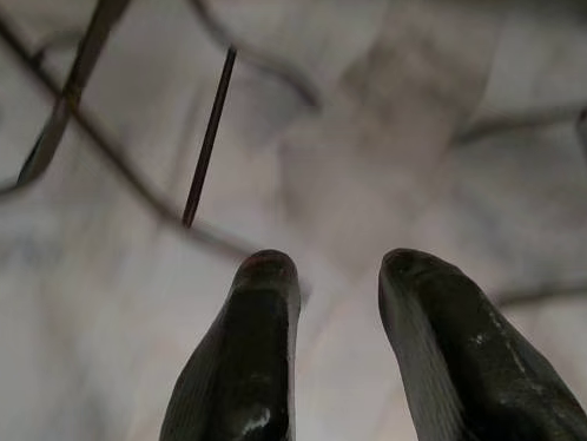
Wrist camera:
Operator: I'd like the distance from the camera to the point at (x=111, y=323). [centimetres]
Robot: The camera is 76.0 cm from the point at (x=111, y=323).
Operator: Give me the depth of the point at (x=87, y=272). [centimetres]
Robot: Looks like 79.0 cm.
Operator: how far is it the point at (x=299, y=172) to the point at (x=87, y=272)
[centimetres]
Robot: Close to 42.1 cm.
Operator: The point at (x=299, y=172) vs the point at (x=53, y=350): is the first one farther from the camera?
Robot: yes
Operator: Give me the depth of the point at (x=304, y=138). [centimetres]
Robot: The depth is 97.8 cm.
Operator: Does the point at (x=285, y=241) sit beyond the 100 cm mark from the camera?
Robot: no
